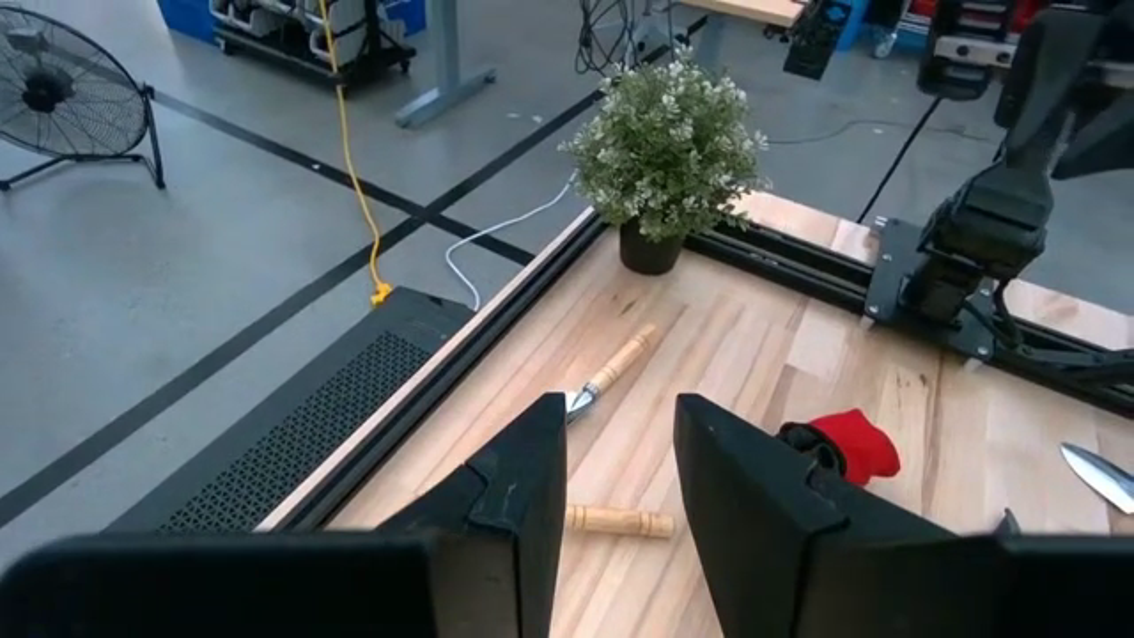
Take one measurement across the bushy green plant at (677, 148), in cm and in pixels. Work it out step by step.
True size ≈ 16.4 cm
Edges: (576, 188), (743, 123)
Size in the image = sqrt((743 - 576)^2 + (188 - 123)^2) = 179 px
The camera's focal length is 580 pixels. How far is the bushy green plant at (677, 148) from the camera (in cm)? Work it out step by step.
Depth = focal length * true size / size in the image = 580 * 16.4 / 179 = 53.1 cm
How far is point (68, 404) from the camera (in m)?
1.445
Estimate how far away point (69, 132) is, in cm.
203.3
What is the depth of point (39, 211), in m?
1.984
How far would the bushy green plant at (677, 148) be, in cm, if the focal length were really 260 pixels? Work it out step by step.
Depth = focal length * true size / size in the image = 260 * 16.4 / 179 = 23.8 cm
